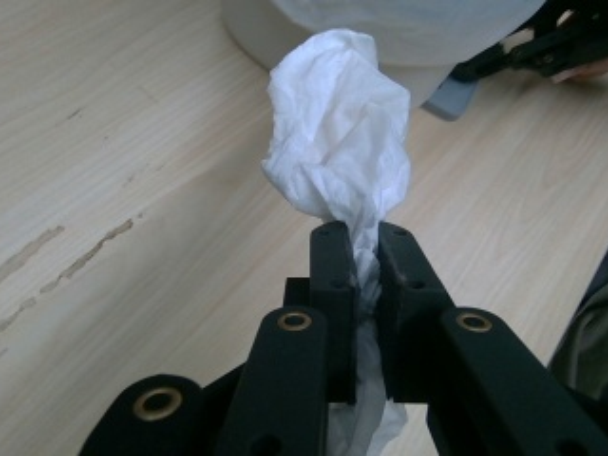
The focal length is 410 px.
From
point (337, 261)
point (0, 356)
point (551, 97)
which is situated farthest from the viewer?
point (551, 97)

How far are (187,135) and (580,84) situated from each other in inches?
14.11

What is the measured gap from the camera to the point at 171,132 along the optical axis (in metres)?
0.279

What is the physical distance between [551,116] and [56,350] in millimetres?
408

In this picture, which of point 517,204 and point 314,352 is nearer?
point 314,352

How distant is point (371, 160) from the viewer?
0.100m

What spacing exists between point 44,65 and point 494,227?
333 millimetres

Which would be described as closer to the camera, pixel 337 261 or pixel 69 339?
pixel 337 261

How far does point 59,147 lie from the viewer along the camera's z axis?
0.856 ft

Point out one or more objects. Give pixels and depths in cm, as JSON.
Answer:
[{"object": "crumpled white tissue", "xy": [342, 133], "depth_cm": 11.1}]

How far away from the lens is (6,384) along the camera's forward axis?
0.214 m

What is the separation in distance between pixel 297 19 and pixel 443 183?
0.168 metres

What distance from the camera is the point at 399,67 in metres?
0.245

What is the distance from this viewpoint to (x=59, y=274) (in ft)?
0.773

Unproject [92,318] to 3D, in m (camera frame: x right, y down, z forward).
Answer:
(-0.117, 0.050, 0.231)

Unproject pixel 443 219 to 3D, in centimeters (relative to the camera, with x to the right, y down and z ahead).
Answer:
(10.2, -0.6, 29.7)

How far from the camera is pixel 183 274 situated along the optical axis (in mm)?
248

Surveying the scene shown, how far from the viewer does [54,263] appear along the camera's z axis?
0.237 meters
